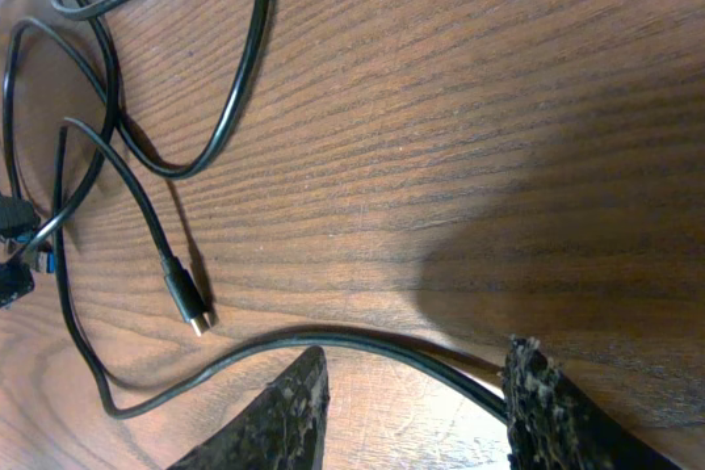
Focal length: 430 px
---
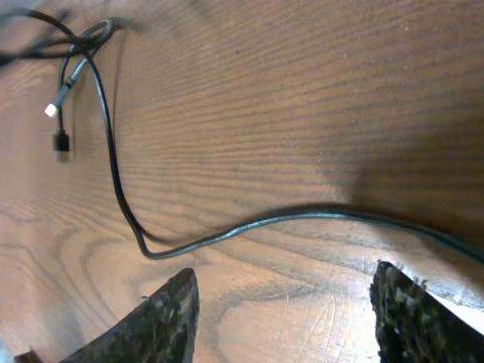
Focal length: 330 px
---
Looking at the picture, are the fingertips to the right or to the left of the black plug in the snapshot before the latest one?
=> right
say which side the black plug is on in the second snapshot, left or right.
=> left
